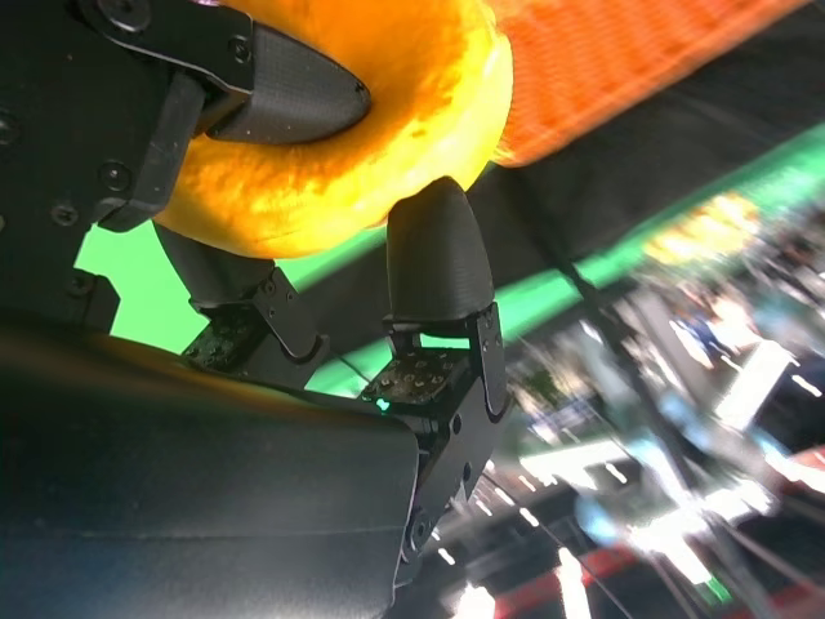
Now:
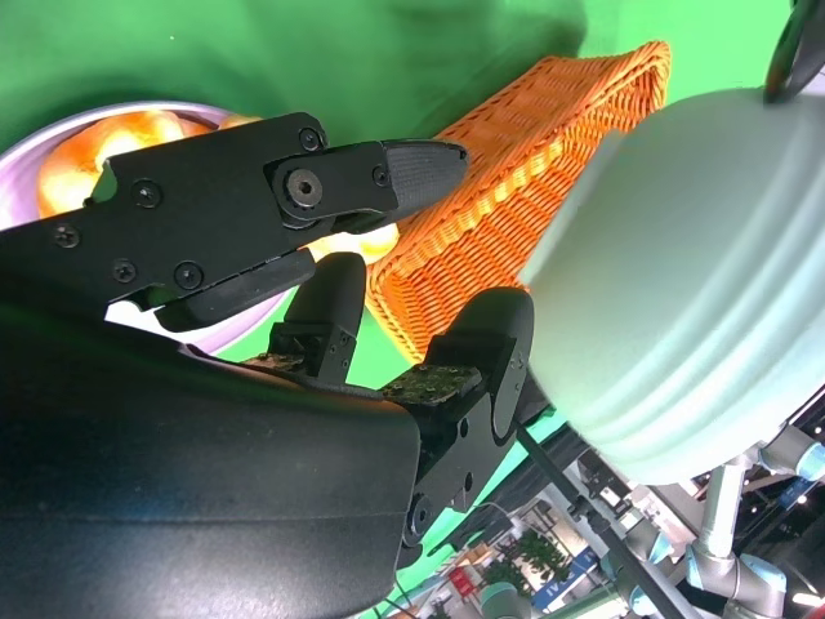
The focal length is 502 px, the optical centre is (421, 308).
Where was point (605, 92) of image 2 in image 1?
out of view
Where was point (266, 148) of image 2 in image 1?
moved
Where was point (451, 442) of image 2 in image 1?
on the gripper
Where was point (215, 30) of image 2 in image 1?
out of view
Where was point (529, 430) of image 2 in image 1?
[578, 268]
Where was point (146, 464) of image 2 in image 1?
on the gripper
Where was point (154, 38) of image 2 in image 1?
out of view
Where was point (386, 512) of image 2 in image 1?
on the gripper
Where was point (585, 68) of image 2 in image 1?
out of view
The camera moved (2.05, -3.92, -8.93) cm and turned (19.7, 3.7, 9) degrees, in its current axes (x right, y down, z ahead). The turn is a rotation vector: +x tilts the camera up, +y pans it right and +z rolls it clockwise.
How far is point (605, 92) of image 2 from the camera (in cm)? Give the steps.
In image 1: out of view, so can't triangulate
Estimated depth ≈ 33.9 cm
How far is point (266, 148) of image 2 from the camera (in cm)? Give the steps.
In image 1: it moved, so can't triangulate
Estimated depth ≈ 7.9 cm
